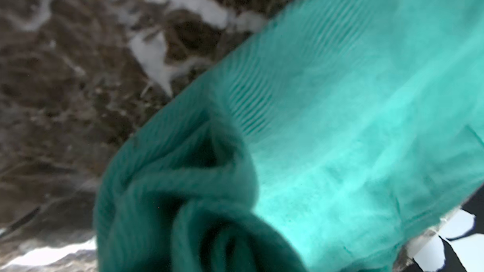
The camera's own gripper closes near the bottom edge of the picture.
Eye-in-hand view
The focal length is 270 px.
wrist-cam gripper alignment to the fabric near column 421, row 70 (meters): right: 0.083 and up: 0.055
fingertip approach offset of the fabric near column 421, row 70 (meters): 0.035
